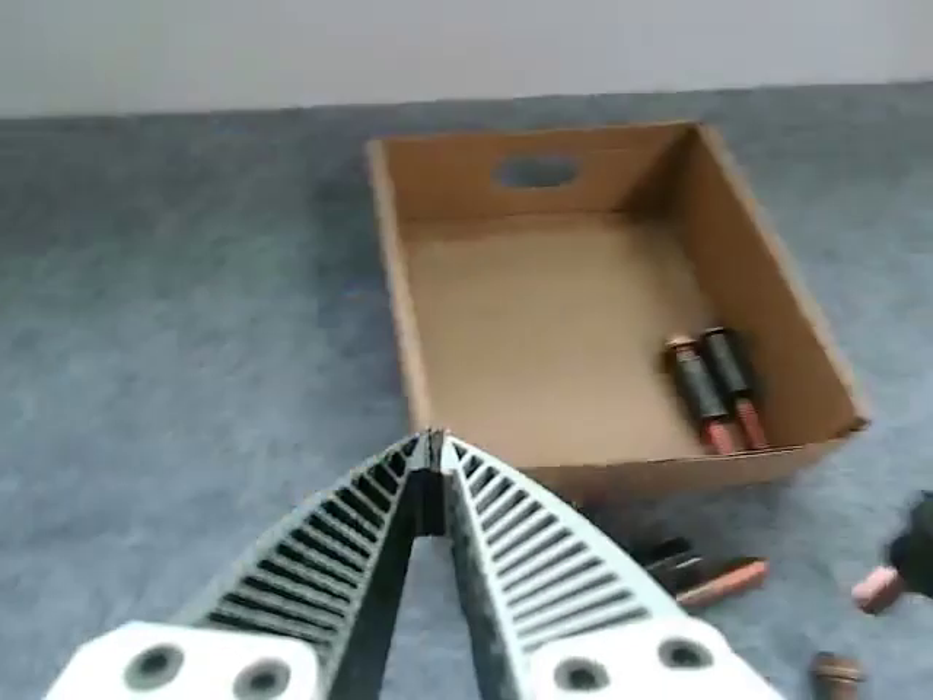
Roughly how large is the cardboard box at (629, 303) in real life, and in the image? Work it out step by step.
Real size ≈ 18.2 cm
Edge pixels: (397, 331), (799, 284)
Apparent size = √((799 - 397)² + (331 - 284)²) = 405 px
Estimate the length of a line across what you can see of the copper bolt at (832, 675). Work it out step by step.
Real size ≈ 2.1 cm
Edge pixels: (811, 675), (863, 675)
Apparent size = 863 - 811 = 52 px
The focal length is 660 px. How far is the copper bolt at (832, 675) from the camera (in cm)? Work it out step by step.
Depth = focal length · real size / apparent size = 660 · 2.1 / 52 = 26.7 cm
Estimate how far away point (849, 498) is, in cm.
31.3
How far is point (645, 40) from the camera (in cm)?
45.2
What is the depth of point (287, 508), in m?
0.298
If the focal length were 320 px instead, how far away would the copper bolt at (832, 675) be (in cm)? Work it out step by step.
Depth = focal length · real size / apparent size = 320 · 2.1 / 52 = 12.9 cm
